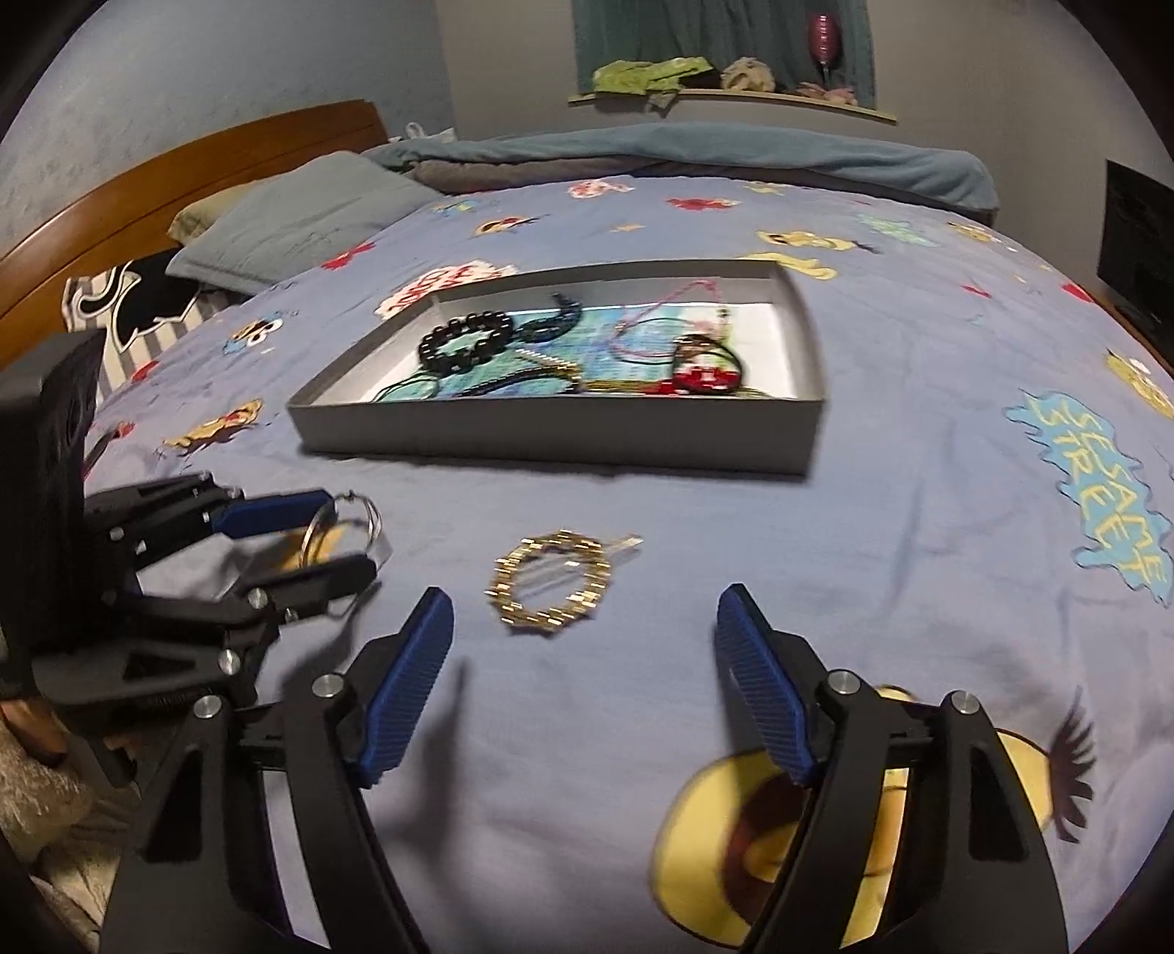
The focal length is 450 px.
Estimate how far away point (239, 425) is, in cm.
30.5
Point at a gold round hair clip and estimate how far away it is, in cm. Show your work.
Pixel: (588, 555)
Endpoints: (496, 608), (604, 550)
Span in pixels = √((604 - 496)² + (608 - 550)²) = 123 px
Physical span ≈ 4.1 cm
Depth = focal length · physical span / span in pixels = 450 · 4.1 / 123 = 15.0 cm
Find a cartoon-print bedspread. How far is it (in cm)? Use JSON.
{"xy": [585, 793], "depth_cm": 10.2}
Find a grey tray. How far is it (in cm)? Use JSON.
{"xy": [768, 435], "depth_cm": 15.8}
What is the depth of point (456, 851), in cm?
9.6
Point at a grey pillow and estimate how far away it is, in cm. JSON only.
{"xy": [312, 213], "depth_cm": 77.3}
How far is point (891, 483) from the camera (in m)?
0.156
